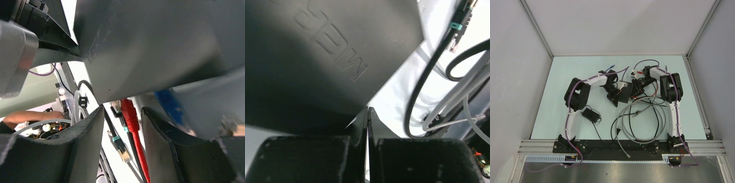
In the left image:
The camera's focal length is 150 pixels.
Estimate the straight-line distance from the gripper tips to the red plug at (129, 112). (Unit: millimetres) 7mm
